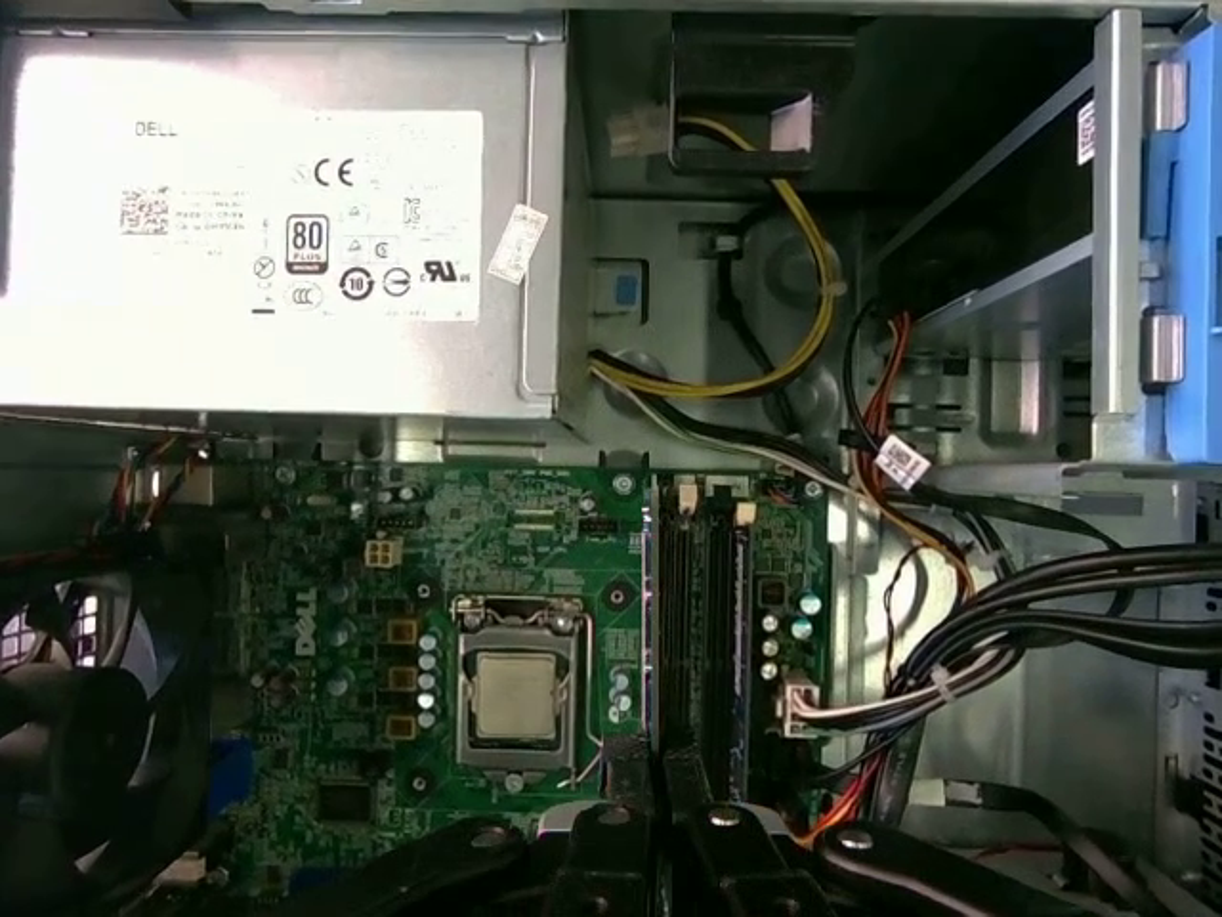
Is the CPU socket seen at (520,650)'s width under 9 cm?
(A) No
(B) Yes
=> B
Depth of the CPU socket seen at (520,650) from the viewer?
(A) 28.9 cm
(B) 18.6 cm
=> A
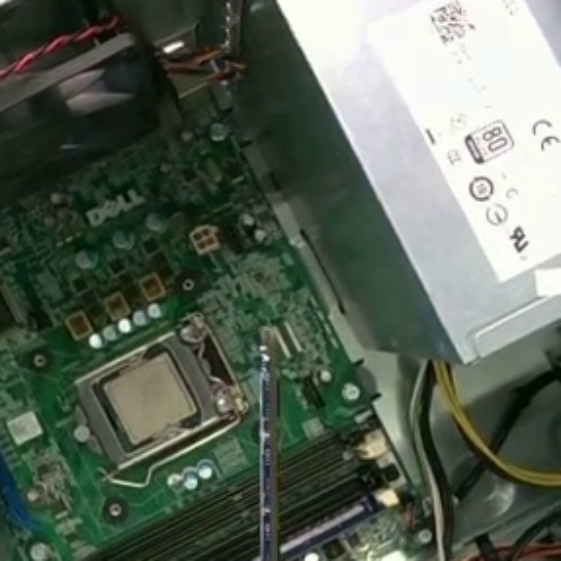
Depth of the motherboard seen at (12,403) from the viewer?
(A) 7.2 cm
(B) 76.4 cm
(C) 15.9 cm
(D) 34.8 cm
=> D
